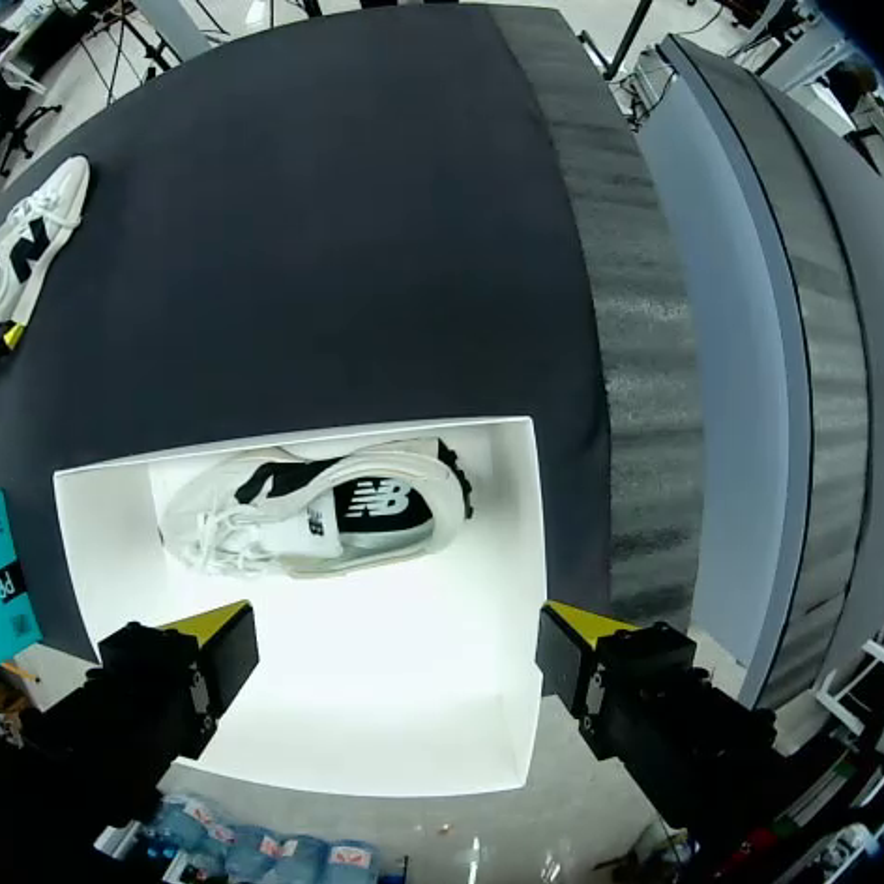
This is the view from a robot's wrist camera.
<question>If you cut the photo in half but wanted to keep the shoe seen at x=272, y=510, which half would you keep, left or right?
(1) left
(2) right</question>
<answer>1</answer>
<question>The shoe lands on which side, right or left, if the image is flipped side-to-side?
(1) right
(2) left</question>
<answer>1</answer>
